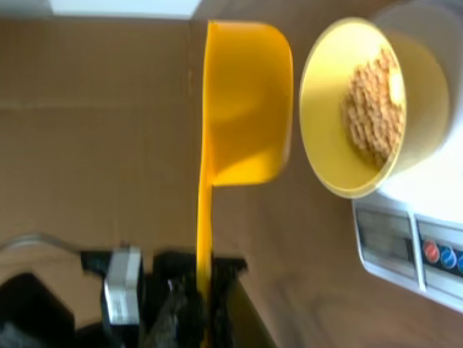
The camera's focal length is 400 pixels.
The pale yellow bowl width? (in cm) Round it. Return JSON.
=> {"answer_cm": 11}
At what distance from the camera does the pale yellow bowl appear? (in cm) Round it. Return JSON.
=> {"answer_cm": 29}
